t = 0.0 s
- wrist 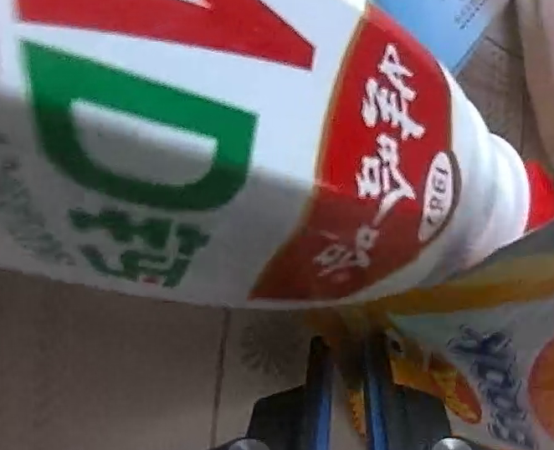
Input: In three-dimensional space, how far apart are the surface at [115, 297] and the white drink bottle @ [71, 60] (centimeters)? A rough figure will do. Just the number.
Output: 7
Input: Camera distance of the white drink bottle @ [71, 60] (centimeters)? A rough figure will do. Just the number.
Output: 5
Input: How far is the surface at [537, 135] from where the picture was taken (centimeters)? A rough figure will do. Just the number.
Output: 17
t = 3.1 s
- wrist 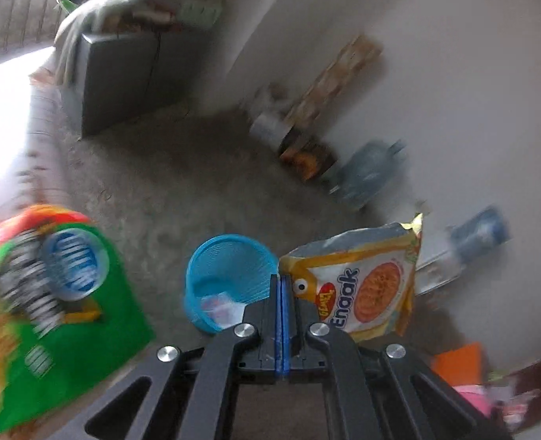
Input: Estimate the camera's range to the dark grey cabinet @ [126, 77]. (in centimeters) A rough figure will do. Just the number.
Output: 64
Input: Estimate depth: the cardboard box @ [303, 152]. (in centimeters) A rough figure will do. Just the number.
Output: 115
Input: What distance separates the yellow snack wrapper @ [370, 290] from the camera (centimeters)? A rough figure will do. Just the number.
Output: 14
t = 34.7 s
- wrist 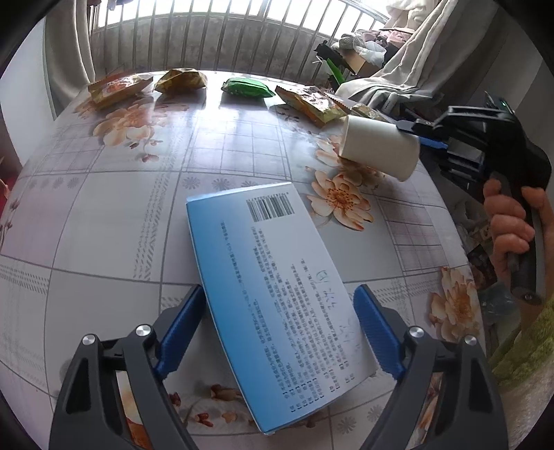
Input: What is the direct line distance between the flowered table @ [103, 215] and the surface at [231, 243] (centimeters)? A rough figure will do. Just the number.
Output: 11
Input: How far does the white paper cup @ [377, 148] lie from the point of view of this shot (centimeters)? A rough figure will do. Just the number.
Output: 21
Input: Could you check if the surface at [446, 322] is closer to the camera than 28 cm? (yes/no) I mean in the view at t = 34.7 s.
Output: yes
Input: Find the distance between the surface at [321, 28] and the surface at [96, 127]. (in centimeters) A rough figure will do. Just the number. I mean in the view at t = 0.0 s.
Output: 3
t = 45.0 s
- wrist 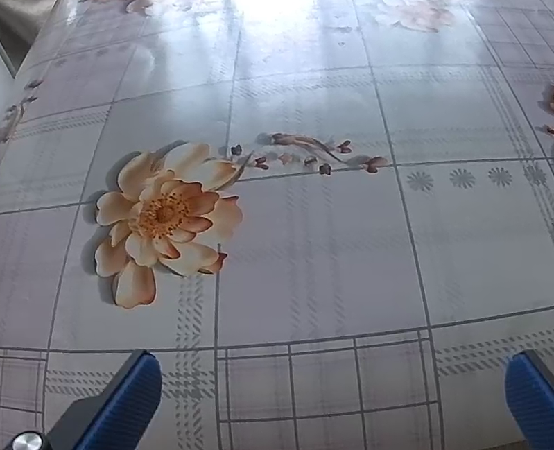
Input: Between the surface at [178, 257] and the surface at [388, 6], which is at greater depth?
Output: surface at [388, 6]
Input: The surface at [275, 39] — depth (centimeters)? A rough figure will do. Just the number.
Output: 33
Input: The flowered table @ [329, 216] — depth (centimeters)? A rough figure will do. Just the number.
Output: 23
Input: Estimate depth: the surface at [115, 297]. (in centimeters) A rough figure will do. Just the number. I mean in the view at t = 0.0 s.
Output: 11
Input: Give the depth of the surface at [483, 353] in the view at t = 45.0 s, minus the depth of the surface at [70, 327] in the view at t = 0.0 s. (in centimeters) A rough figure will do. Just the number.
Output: 7
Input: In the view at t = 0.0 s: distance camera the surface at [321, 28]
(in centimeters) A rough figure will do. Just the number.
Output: 6
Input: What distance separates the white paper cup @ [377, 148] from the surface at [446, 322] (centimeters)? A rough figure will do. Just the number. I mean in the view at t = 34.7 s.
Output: 21
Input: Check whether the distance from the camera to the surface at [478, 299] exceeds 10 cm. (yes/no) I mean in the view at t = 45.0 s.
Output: yes
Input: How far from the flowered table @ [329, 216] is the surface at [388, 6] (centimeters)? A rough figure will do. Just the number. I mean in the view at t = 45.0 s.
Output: 23
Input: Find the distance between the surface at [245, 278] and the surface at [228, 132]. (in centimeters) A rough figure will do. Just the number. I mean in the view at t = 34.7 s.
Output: 17
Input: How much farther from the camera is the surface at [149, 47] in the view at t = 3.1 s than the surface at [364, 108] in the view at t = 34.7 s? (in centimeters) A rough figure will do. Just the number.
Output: 29
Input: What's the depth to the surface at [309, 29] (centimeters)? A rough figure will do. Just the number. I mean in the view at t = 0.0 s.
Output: 6
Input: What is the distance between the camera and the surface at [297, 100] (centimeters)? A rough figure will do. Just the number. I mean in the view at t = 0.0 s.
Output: 6
